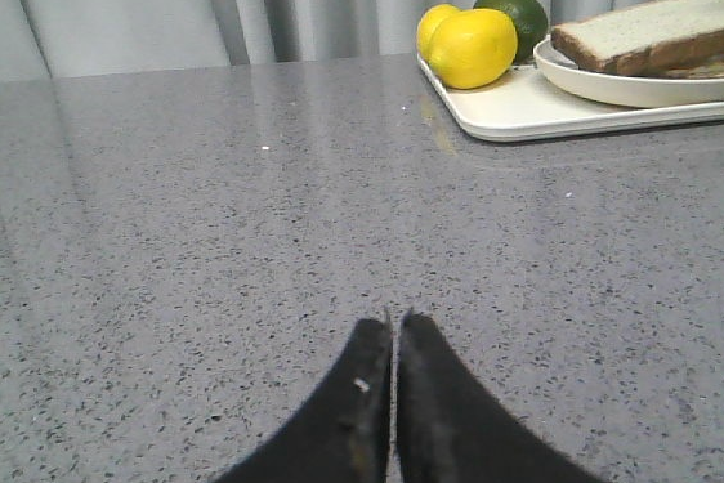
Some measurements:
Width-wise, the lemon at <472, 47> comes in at 7 cm.
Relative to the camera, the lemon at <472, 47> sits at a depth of 50 cm.
